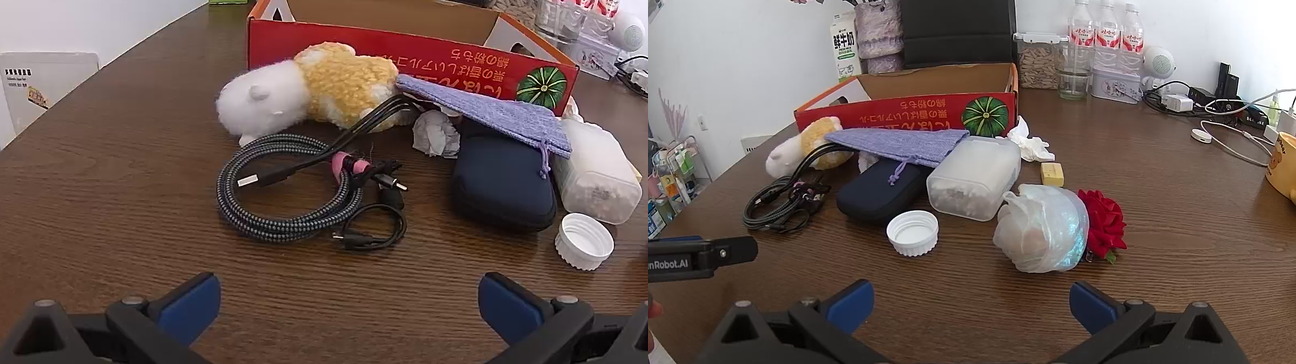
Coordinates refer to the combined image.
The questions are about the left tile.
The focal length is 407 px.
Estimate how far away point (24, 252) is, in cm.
17.7
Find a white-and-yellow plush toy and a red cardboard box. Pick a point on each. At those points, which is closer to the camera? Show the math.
White-and-yellow plush toy: at (310, 88), depth ≈ 28.6 cm
Red cardboard box: at (408, 56), depth ≈ 34.2 cm
Compare the depths: 28.6 < 34.2
Answer: white-and-yellow plush toy
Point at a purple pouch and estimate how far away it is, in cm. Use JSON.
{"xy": [490, 114], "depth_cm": 27.2}
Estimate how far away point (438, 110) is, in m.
0.301
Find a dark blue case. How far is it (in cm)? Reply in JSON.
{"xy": [504, 182], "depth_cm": 24.1}
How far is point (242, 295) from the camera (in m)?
0.186
